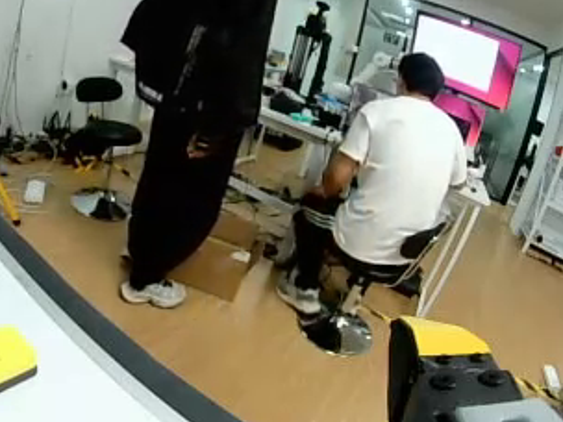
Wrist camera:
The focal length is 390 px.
Which of these two is further from the camera: pixel (293, 76), pixel (202, 17)? Tell me briefly. Depth comparison of pixel (293, 76) and pixel (202, 17): the farther is pixel (293, 76).
Which has the larger distance to the camera, pixel (143, 385) or pixel (415, 304)? Tell me briefly. Comparing pixel (415, 304) and pixel (143, 385), the more distant object is pixel (415, 304).
Tell me the distance from the viewpoint to pixel (286, 167). Tell me briefly. From where the picture was taken, pixel (286, 167) is about 3.74 metres away.
how far away is pixel (110, 21) from the camera in this shot
Tell me briefly. The z-distance from the camera to pixel (110, 21) is 2.72 metres.
How far off is pixel (17, 161) from whoever took this picture? Tell me briefly. The distance between the lens and pixel (17, 161) is 2.09 metres.
